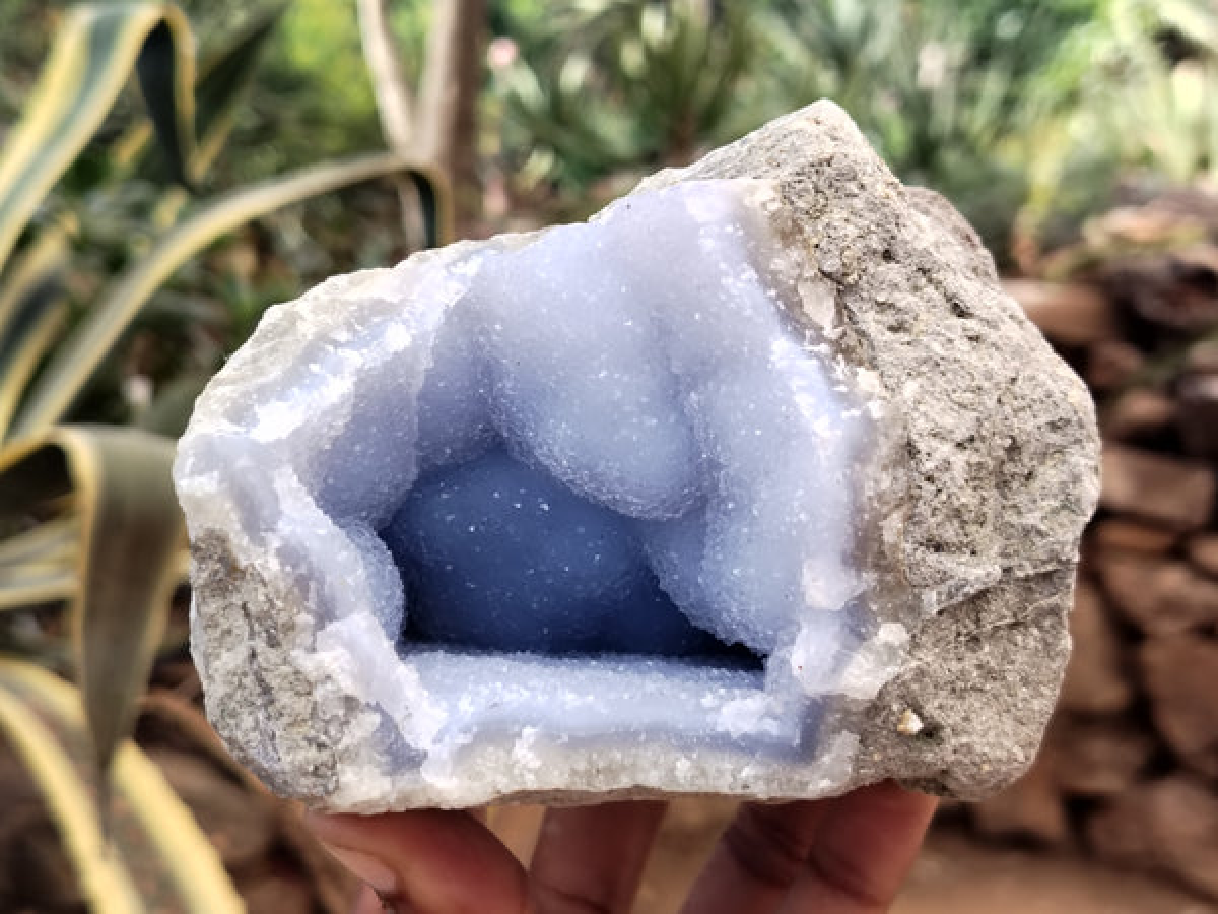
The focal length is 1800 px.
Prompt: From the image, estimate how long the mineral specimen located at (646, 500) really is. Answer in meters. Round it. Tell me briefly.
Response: Around 0.11 m long.

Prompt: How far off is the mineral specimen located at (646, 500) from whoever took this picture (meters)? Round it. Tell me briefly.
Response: Maybe 0.23 m.

